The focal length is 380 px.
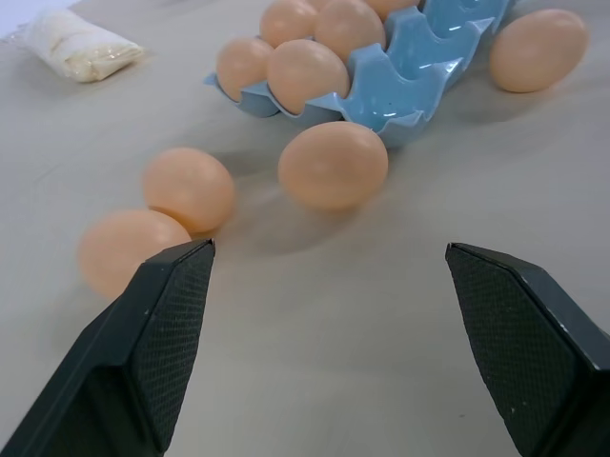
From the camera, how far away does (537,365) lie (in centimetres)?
6.5

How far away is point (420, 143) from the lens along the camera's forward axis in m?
0.20

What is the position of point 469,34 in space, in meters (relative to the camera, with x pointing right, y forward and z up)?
(0.090, 0.202, 0.106)

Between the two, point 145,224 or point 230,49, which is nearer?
point 145,224

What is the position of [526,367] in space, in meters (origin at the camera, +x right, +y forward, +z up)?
(0.041, 0.068, -0.025)

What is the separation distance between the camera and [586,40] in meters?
0.19

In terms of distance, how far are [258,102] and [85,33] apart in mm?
242

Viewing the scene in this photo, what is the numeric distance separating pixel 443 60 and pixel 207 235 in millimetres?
166

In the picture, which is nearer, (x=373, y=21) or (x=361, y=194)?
(x=361, y=194)

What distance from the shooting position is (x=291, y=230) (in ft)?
0.59

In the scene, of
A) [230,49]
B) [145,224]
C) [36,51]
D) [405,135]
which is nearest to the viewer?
[145,224]

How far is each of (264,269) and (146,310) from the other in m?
0.10

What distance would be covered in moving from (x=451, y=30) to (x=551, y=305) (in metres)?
0.22

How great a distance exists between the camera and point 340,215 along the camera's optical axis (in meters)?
0.18

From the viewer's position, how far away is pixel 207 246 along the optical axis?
0.10 m

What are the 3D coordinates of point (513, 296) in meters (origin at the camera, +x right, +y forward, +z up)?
(0.040, 0.071, -0.013)

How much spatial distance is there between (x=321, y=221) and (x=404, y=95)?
0.09 m

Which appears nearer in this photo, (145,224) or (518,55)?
(145,224)

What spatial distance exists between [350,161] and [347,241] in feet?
0.12

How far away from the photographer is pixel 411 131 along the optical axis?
17.6 cm

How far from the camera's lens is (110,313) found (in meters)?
0.06

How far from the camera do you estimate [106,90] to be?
0.36 metres

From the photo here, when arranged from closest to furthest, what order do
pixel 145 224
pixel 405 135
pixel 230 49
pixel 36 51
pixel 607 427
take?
pixel 607 427 → pixel 145 224 → pixel 405 135 → pixel 230 49 → pixel 36 51
